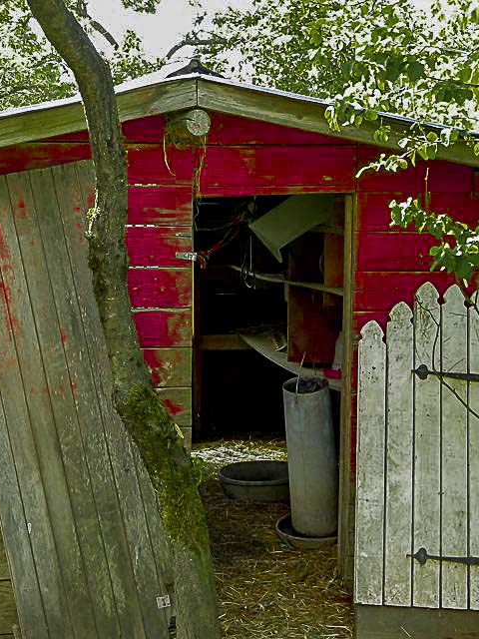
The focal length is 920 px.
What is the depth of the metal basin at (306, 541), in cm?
598.4
